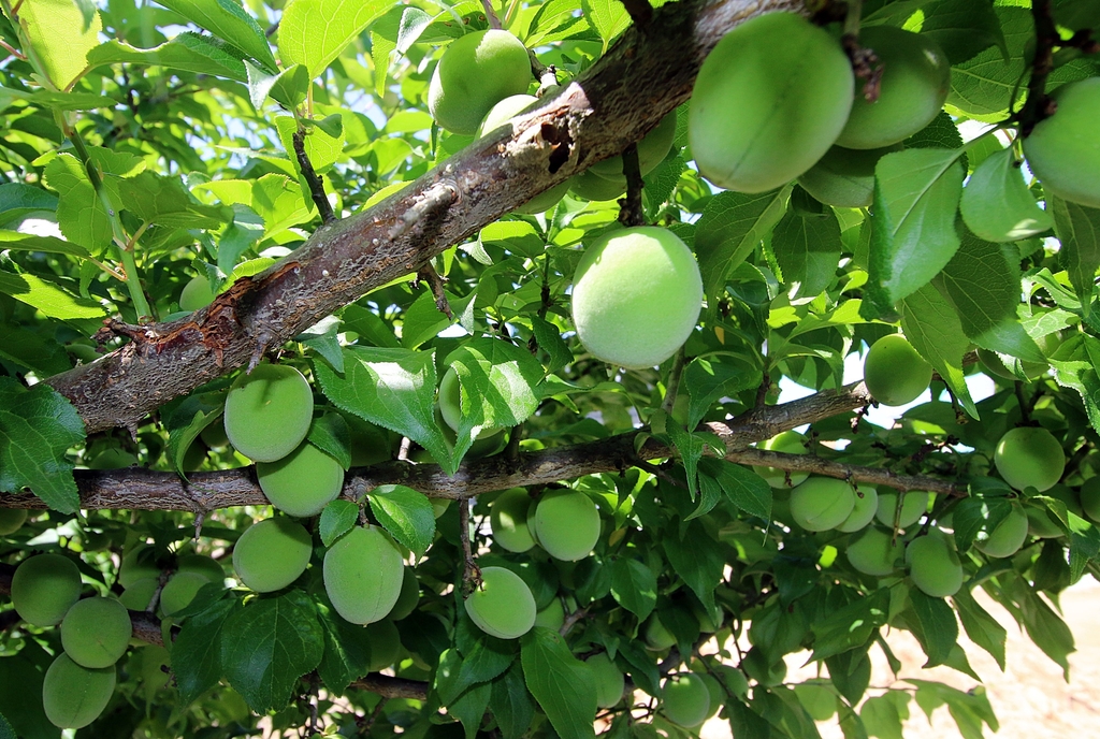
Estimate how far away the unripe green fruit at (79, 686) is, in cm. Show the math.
Opposite edges: (65, 653), (65, 728)
Actual size ≈ 3.8 cm
Size in pixels = 728 − 653 = 75 px
Focal length ≈ 700 px
Distance from the camera = focal length × actual size ÷ size in pixels = 700 × 3.8 ÷ 75 = 35.5 cm
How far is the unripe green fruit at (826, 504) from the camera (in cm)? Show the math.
Opposite edges: (789, 503), (854, 503)
Actual size ≈ 3.8 cm
Size in pixels = 854 − 789 = 65 px
Distance from the camera = focal length × actual size ÷ size in pixels = 700 × 3.8 ÷ 65 = 40.9 cm
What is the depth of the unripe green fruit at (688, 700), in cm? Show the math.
Opposite edges: (686, 673), (686, 728)
Actual size ≈ 3.7 cm
Size in pixels = 728 − 673 = 55 px
Distance from the camera = focal length × actual size ÷ size in pixels = 700 × 3.7 ÷ 55 = 47.1 cm
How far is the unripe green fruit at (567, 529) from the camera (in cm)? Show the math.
Opposite edges: (567, 489), (567, 561)
Actual size ≈ 3.5 cm
Size in pixels = 561 − 489 = 72 px
Distance from the camera = focal length × actual size ÷ size in pixels = 700 × 3.5 ÷ 72 = 34.0 cm
